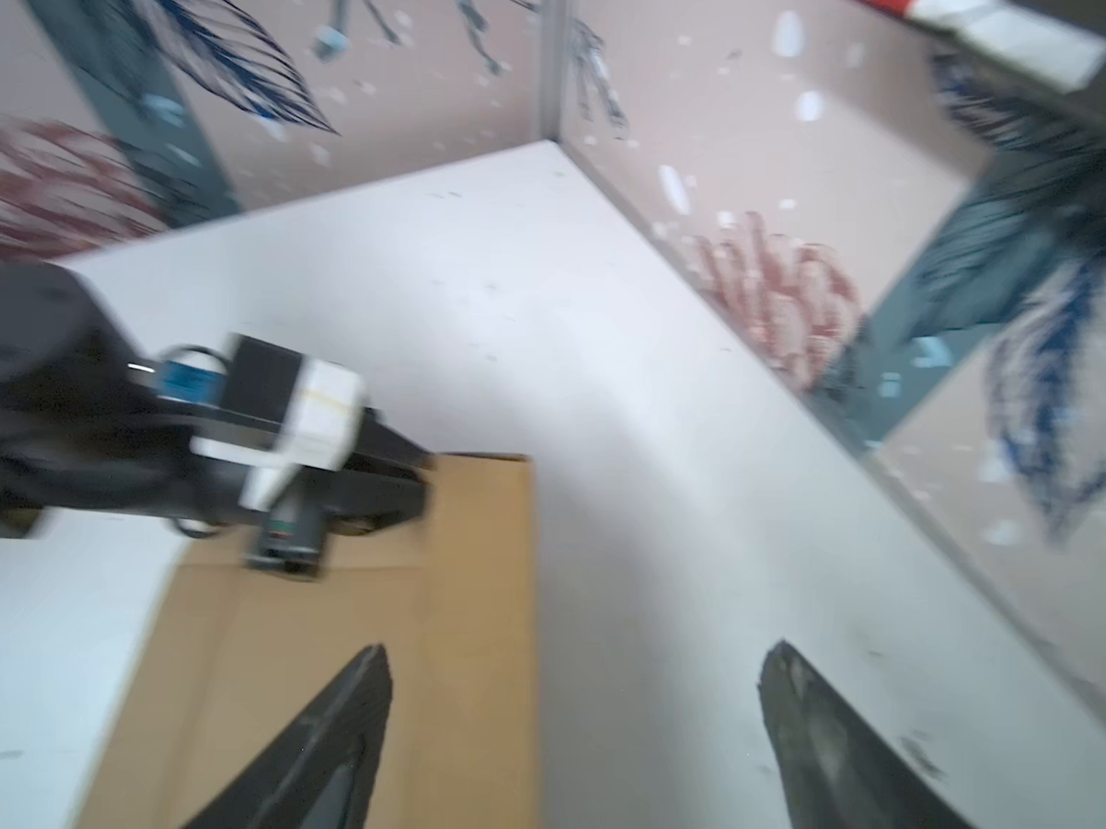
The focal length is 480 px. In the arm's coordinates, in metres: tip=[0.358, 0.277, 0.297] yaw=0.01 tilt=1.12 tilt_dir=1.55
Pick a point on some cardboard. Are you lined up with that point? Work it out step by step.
Cardboard: pixel (427, 588)
Where the gripper would land if lowered vertically: (543, 756)
Offset right in the image ≈ -0.059 m
Offset up in the image ≈ 0.048 m
Image right, in the arm's axes = (cos(yaw), sin(yaw)) = (cos(0.01), sin(0.01)) = (1.000, 0.010)
Image up, in the arm's axes = (-sin(yaw), cos(yaw)) = (-0.010, 1.000)
Move = offset right × image right + offset up × image up = -0.059 × (1.000, 0.010) + 0.048 × (-0.010, 1.000) = (-0.059, 0.047) m
Target = tip + move = (0.358, 0.277) + (-0.059, 0.047) = (0.299, 0.324) m
Distance to move = √((-0.059)² + 0.047²) = 0.075 m
Lined up (within 0.02 m)? 0.075 ≥ 0.02, so no
